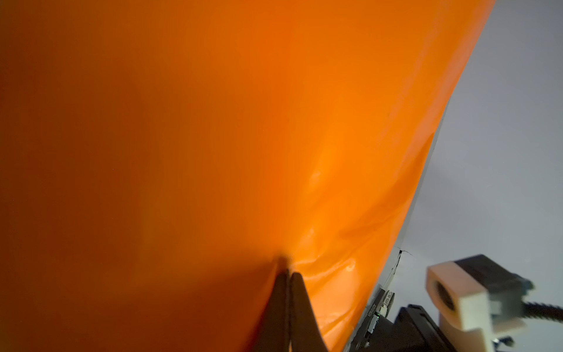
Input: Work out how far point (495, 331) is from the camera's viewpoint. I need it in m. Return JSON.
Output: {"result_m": 0.135}
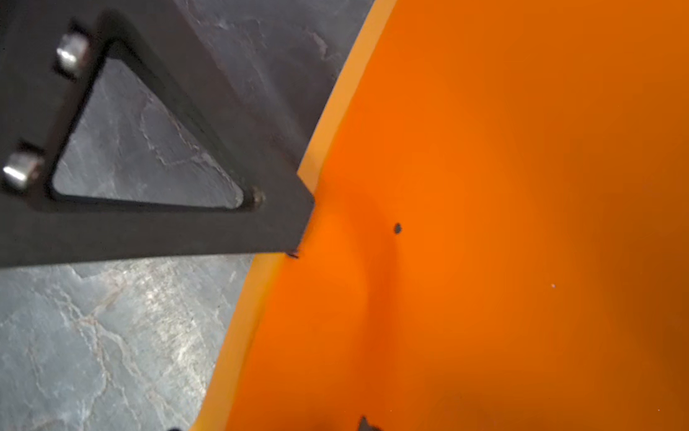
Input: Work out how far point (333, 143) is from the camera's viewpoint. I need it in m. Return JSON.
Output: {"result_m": 0.116}
